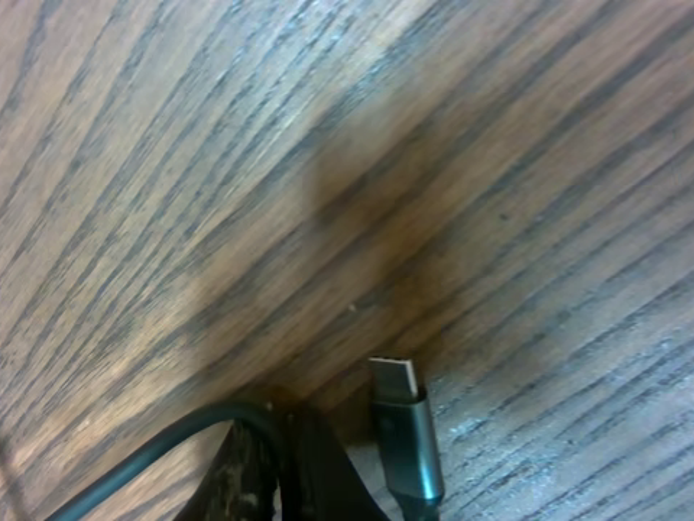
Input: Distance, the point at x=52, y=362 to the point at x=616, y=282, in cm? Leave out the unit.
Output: 11.5
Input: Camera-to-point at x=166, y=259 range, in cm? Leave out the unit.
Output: 9.1
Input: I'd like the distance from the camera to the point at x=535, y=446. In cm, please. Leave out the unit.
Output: 9.2
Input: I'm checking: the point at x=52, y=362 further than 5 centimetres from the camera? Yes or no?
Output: yes
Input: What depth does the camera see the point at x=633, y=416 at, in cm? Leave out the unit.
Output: 8.8
